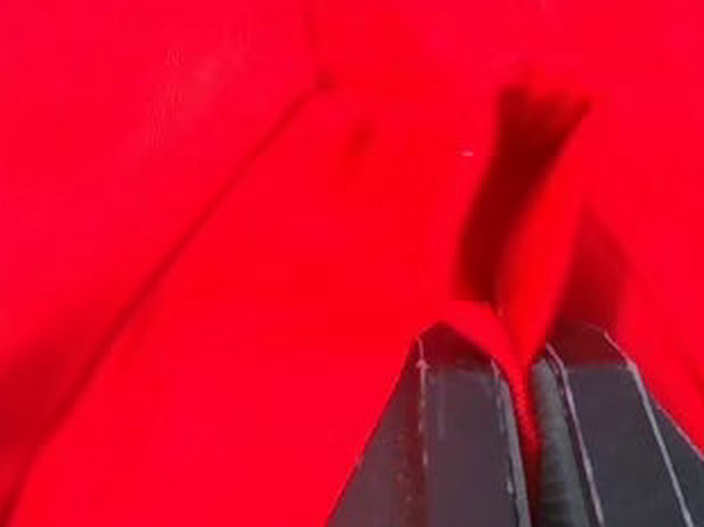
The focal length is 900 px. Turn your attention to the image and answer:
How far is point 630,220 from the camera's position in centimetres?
9.9

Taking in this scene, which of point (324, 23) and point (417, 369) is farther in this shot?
point (324, 23)

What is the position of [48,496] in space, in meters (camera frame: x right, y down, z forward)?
(-0.035, 0.027, 0.103)

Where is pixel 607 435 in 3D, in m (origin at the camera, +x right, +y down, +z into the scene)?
(0.021, 0.014, 0.071)

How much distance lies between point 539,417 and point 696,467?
0.043ft

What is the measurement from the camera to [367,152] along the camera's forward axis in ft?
0.394

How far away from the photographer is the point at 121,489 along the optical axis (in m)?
0.103

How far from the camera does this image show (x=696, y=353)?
0.094 m

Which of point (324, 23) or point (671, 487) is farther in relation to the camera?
point (324, 23)

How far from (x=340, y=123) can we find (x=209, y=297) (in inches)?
1.22

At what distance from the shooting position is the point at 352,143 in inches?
4.80

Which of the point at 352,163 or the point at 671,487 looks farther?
the point at 352,163

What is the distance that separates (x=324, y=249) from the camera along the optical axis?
0.114 meters

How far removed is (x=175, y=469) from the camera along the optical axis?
0.341 ft

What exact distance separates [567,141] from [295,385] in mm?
43

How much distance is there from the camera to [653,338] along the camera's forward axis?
94 millimetres

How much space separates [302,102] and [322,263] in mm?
28

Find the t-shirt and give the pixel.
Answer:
(519,209)
